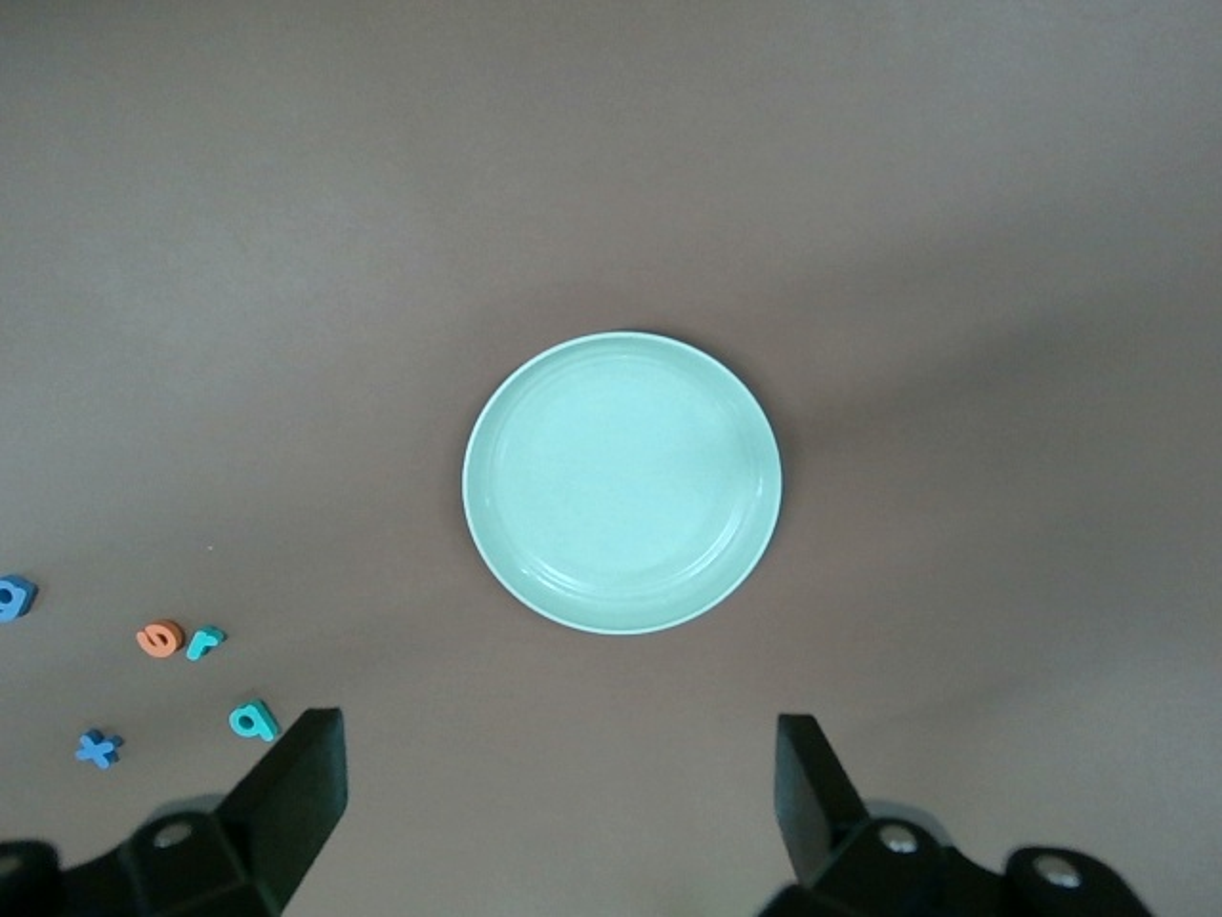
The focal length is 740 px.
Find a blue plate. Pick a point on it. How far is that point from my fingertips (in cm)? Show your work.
Where the fingertips would meet: at (567, 730), depth: about 16.4 cm
Blue plate: at (621, 469), depth: about 47.8 cm
Forward = object depth - fingertip depth = 47.8 - 16.4 = 31.4 cm
Right of the fingertips: about 1.4 cm
Down from the fingertips: about -5.5 cm
Straight-line distance = sqrt(forward^2 + right^2 + down^2) = sqrt(31.4^2 + 1.4^2 + (-5.5)^2) = 31.9 cm
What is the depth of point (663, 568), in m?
0.50
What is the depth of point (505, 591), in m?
0.51
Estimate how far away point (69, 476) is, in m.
0.48
